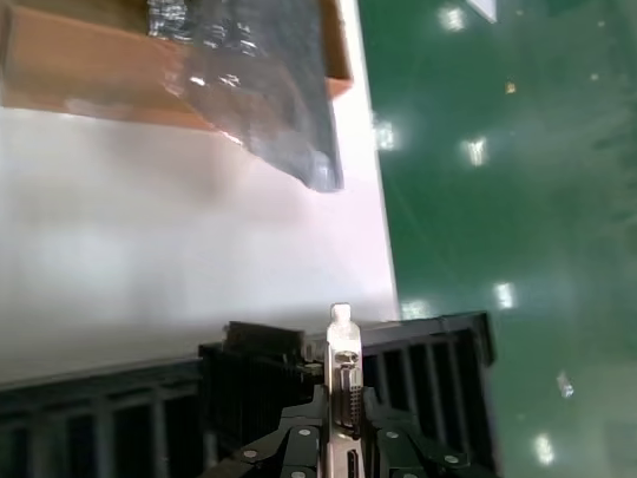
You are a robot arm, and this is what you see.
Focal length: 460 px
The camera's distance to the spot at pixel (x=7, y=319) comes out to 40.4 centimeters.
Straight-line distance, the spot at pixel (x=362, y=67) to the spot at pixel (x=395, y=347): 47.5 centimeters.
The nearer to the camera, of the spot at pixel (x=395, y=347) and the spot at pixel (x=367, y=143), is the spot at pixel (x=395, y=347).
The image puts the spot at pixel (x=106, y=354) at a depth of 44.8 centimeters.
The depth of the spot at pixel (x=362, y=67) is 76.1 centimeters.
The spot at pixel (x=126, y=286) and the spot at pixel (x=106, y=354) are 6.9 centimeters apart.
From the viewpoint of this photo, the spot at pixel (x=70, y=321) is 43.4 centimeters away.
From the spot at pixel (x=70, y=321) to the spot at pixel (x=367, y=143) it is 48.6 centimeters.
